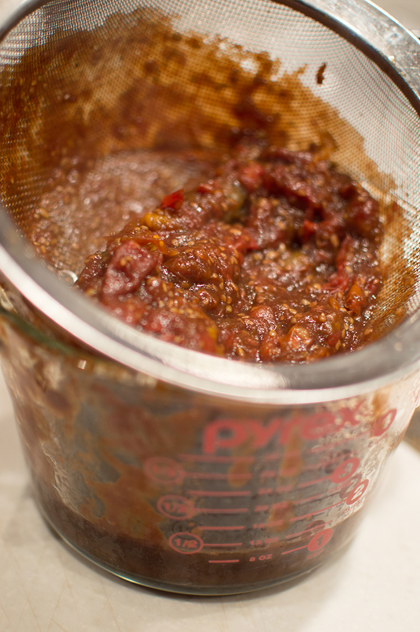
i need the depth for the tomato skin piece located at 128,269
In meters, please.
approximately 0.251m
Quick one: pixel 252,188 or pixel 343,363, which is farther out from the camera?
pixel 252,188
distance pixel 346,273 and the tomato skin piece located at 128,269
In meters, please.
approximately 0.111m
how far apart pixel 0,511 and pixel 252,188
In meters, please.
approximately 0.186m
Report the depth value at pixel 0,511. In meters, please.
approximately 0.281m
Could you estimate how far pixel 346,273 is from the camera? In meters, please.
approximately 0.316m
